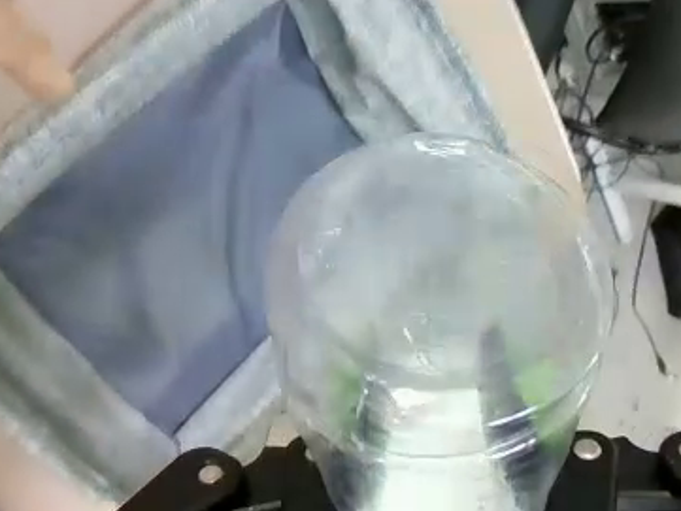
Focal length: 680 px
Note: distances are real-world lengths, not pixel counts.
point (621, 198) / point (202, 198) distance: 179 cm.
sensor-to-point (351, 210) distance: 10 cm.
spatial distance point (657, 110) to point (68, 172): 88 cm.
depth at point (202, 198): 37 cm.
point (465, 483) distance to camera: 9 cm.
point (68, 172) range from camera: 32 cm.
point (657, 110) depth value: 93 cm.
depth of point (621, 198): 190 cm.
